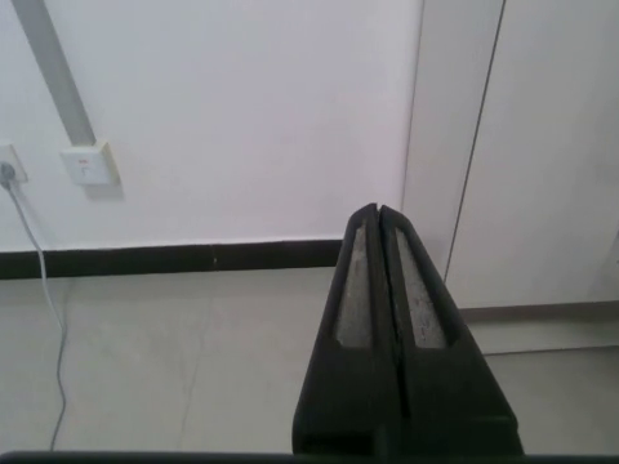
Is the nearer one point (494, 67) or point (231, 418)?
point (494, 67)

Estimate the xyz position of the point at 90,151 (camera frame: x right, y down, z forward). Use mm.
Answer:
(-374, -138, 750)

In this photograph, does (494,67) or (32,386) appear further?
(32,386)

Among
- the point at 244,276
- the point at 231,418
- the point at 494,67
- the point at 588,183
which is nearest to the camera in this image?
the point at 494,67

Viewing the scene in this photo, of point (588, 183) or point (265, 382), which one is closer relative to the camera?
point (588, 183)

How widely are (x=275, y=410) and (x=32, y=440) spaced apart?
1.265 feet

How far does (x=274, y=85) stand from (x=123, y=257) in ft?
1.559

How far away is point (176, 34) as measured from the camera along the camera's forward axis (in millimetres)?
673

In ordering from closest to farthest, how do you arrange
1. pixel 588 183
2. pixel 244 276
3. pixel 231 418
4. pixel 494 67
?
pixel 494 67 < pixel 588 183 < pixel 231 418 < pixel 244 276

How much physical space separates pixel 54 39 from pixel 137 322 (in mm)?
506

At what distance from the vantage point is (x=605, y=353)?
757 mm

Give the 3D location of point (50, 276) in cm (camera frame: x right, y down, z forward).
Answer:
(-54.0, 9.4, 91.7)

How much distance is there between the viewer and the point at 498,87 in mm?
443

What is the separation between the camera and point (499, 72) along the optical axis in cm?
43.4

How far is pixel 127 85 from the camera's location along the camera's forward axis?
28.17 inches

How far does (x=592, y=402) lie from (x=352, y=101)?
0.682m

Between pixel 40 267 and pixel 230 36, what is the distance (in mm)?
616

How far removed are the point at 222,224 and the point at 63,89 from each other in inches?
13.74

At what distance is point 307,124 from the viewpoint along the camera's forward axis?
2.489ft

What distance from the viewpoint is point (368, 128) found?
30.13 inches

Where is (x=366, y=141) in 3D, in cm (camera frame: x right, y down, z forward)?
(10.8, -17.0, 77.8)

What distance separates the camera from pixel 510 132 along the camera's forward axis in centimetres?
47.7

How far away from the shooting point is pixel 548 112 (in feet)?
1.527
